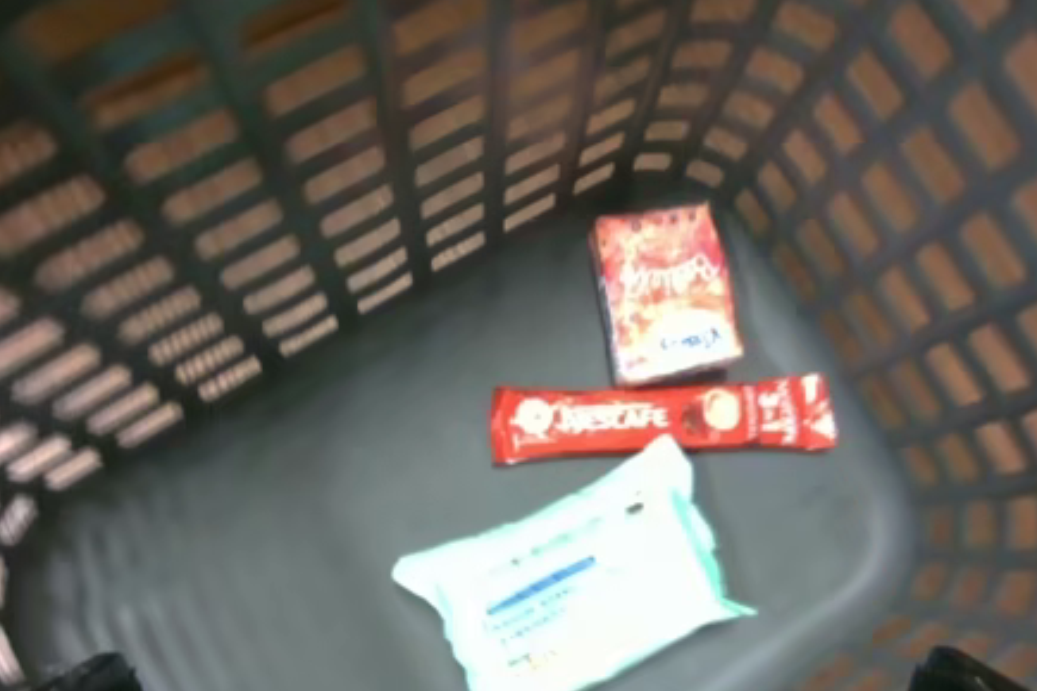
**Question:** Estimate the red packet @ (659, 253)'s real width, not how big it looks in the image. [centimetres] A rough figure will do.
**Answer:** 6

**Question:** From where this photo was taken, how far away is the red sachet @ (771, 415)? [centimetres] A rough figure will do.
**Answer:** 35

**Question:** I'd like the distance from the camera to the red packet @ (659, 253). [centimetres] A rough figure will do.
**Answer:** 34

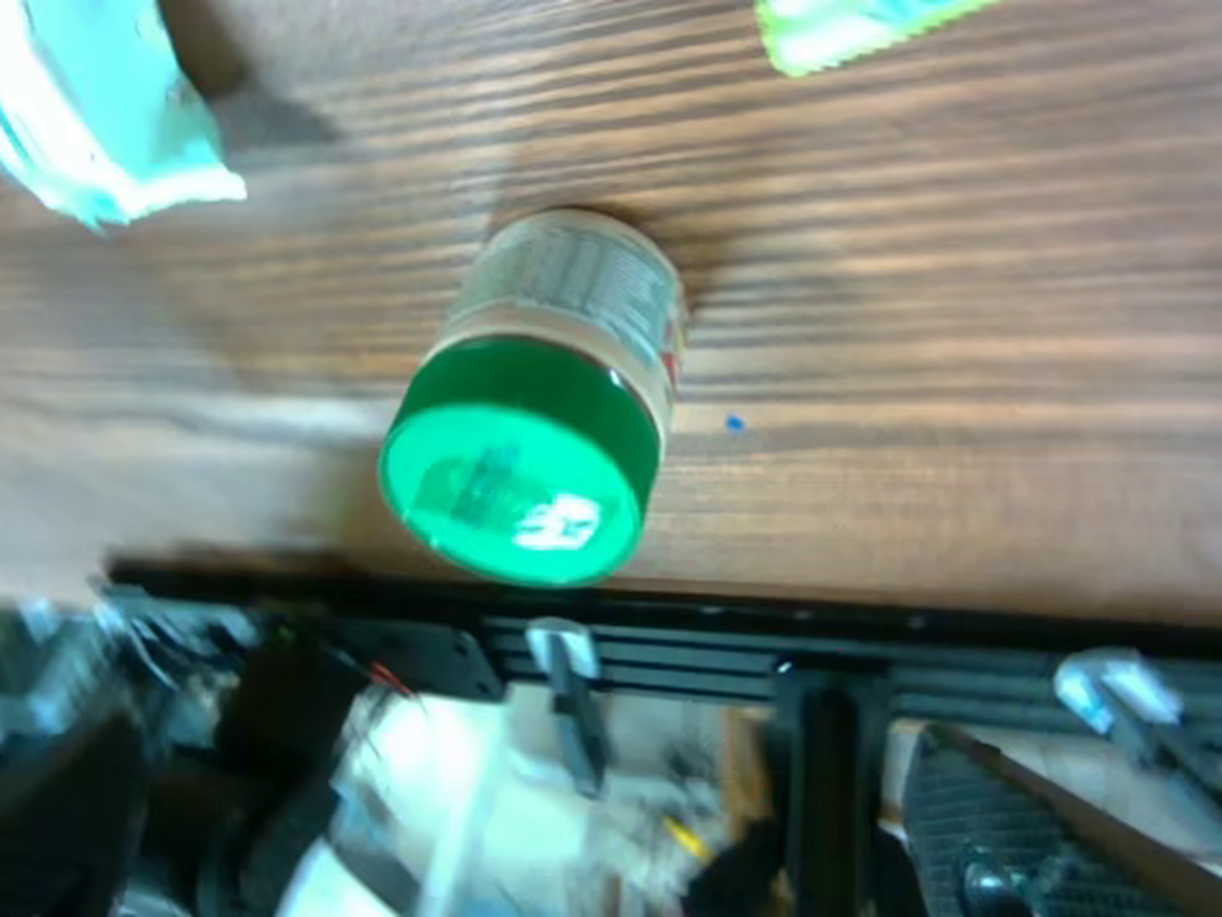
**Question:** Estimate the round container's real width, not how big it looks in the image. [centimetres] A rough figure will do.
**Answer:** 6

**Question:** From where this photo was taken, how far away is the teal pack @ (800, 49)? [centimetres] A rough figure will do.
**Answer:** 16

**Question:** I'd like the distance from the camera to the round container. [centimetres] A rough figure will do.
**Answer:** 18

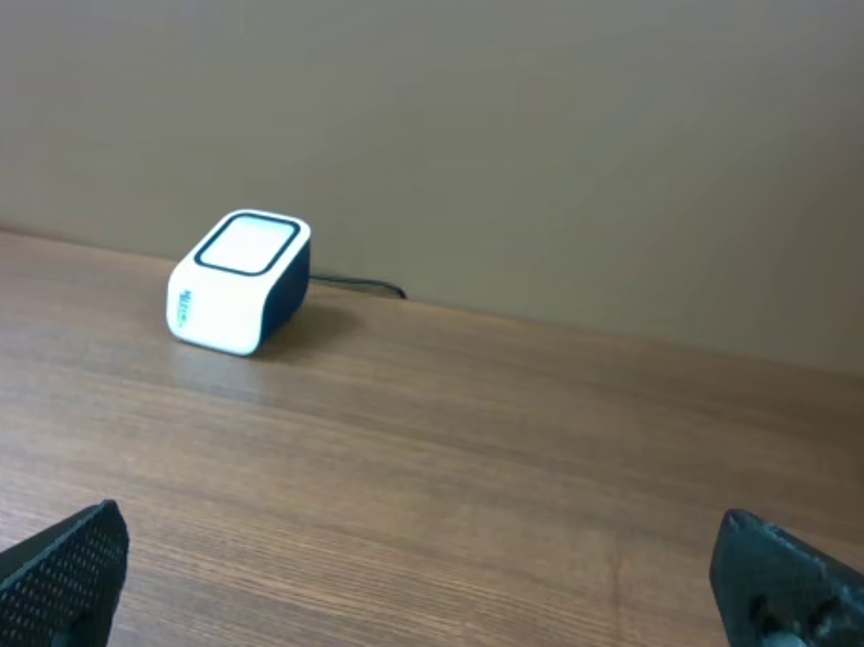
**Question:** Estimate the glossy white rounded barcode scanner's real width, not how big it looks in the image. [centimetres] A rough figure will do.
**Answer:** 11

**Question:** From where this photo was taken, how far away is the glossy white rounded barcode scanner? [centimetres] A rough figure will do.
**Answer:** 50

